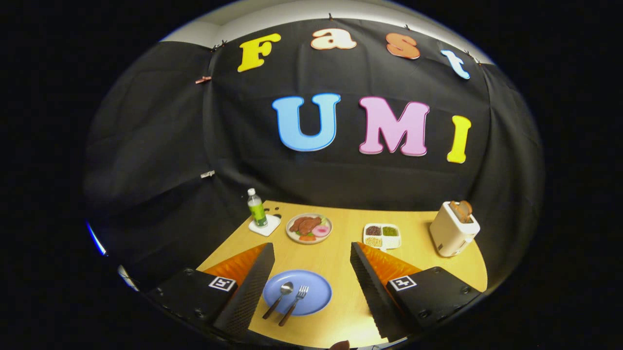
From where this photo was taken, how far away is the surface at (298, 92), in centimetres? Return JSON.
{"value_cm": 62.4}
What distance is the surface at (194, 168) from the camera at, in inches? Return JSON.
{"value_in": 29.6}
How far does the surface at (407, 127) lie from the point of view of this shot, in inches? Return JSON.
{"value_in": 23.9}
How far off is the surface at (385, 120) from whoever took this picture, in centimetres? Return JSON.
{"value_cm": 61.6}
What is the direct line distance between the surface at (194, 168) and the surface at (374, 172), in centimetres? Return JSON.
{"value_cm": 101.1}
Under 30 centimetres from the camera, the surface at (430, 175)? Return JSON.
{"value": false}
